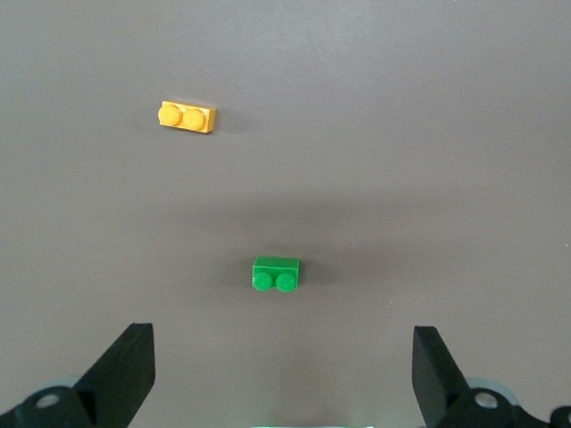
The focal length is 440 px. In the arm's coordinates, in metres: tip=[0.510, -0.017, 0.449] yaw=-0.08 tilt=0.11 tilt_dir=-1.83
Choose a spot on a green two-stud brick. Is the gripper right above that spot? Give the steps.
Green two-stud brick: pixel (278, 273)
Where the gripper would land: (312, 150)
Offset right in the image ≈ -0.047 m
Offset up in the image ≈ -0.159 m
Image right, in the arm's axes = (cos(yaw), sin(yaw)) = (cos(-0.08), sin(-0.08)) = (0.997, -0.080)
Image up, in the arm's axes = (-sin(yaw), cos(yaw)) = (0.080, 0.997)
Move = offset right × image right + offset up × image up = -0.047 × (0.997, -0.080) + (-0.159) × (0.080, 0.997) = (-0.060, -0.155) m
Goal = tip + move = (0.510, -0.017) + (-0.060, -0.155) = (0.450, -0.172) m
Distance to move = √((-0.060)² + (-0.155)²) = 0.166 m
Lined up (within 0.02 m)? 0.166 ≥ 0.02, so no
